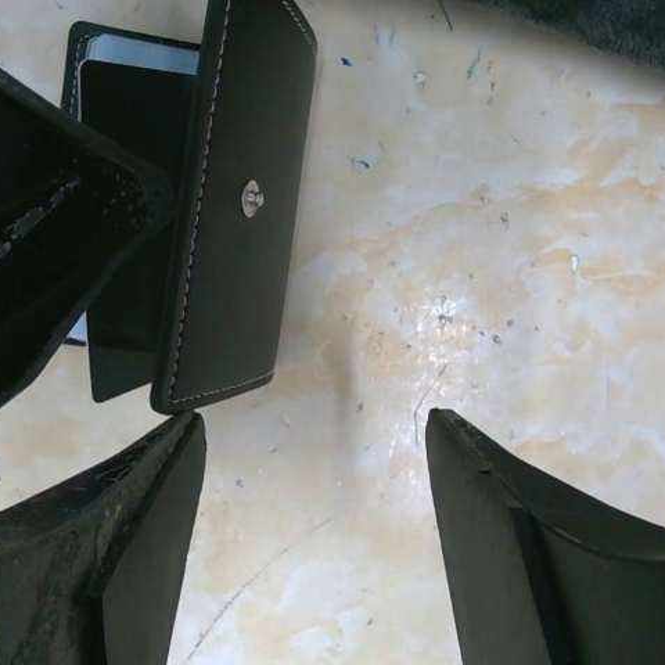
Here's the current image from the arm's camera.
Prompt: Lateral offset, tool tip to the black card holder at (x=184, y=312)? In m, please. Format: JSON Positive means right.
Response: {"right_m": -0.029}

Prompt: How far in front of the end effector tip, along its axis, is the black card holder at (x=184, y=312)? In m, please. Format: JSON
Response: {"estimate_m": 0.009}

